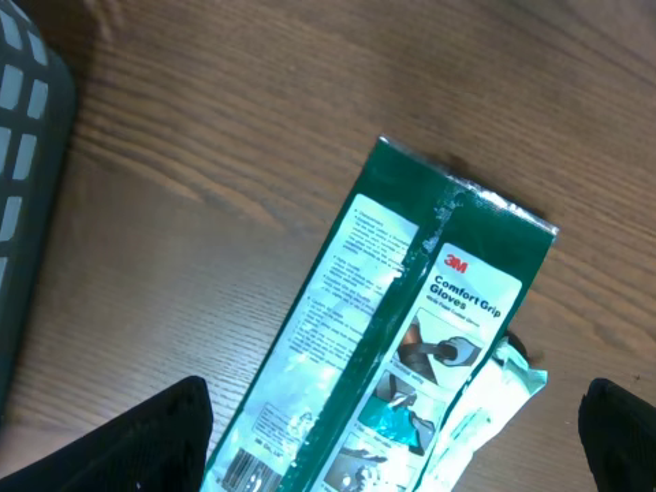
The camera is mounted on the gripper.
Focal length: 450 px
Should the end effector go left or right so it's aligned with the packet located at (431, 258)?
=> I'm going with right.
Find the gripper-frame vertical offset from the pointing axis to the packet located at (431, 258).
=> It's 6.7 cm down in the gripper's frame.
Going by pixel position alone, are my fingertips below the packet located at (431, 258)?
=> Yes.
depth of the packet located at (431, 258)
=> 29.9 cm.
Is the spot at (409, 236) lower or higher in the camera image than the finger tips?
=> In the camera image, the spot at (409, 236) appears higher than the finger tips.
